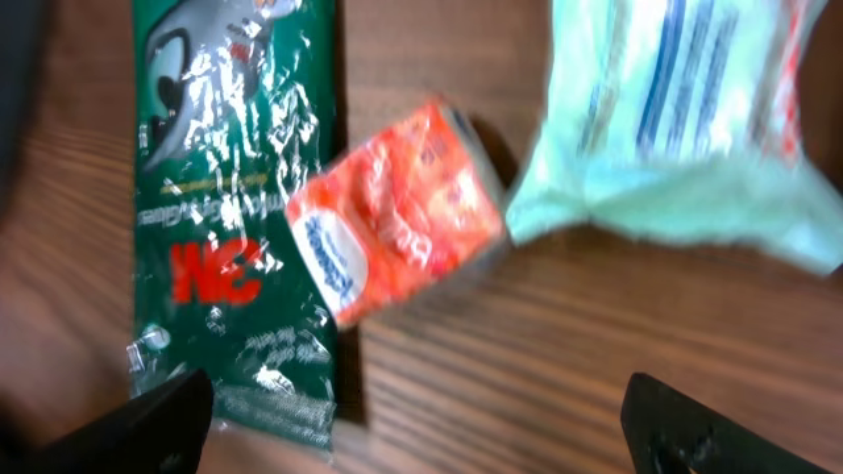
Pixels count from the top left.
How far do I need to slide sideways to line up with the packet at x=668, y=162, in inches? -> Something like 2.4 inches right.
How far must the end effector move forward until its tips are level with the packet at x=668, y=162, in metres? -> Around 0.031 metres forward.
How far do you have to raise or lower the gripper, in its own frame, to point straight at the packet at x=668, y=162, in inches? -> Go 1.7 inches up.
